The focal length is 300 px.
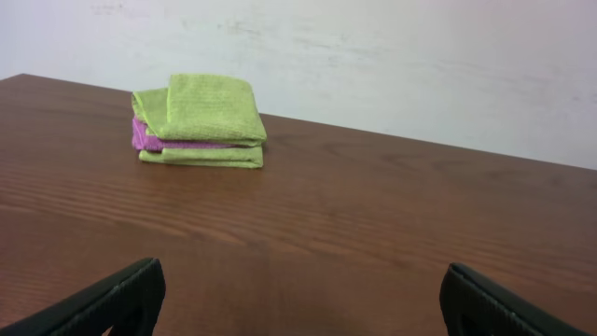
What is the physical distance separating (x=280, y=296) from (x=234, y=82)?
33.3 cm

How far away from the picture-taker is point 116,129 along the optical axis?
478mm

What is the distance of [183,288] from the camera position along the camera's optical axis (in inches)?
10.54

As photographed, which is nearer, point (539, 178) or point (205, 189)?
point (205, 189)

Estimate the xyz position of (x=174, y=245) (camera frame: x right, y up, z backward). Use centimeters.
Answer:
(-12.8, -7.8, -30.7)

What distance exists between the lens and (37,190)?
0.339 m

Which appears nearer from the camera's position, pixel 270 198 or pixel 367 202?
pixel 270 198

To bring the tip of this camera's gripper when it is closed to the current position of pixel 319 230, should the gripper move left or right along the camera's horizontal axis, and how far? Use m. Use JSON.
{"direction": "right", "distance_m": 0.023}

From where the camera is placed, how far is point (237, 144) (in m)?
0.427

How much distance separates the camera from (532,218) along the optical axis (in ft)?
1.482

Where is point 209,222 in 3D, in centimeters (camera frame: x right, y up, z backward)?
(-10.2, -6.1, -34.1)

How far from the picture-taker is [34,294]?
0.795 ft

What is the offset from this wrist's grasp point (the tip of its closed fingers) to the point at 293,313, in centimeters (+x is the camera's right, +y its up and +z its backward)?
(-0.5, -9.3, -16.9)

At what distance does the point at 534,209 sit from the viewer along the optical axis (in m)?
0.474

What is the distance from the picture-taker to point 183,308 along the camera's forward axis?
252mm

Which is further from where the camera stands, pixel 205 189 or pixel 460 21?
pixel 460 21

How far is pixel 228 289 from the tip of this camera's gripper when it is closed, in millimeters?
204

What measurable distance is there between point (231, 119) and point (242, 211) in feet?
0.444

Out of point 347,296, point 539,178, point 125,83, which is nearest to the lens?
point 347,296

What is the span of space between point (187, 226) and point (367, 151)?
1.132ft

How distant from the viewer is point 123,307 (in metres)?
0.075

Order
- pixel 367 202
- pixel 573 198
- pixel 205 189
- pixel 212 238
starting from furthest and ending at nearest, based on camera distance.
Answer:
pixel 573 198 → pixel 367 202 → pixel 205 189 → pixel 212 238

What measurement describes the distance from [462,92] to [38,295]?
0.703m

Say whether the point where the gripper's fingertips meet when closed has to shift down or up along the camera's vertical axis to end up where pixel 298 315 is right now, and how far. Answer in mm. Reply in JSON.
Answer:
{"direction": "down", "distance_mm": 94}

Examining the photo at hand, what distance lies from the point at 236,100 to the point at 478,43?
0.472 metres

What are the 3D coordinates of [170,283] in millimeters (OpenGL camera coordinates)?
(-117, -103, -270)

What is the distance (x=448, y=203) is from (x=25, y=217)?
52.2cm
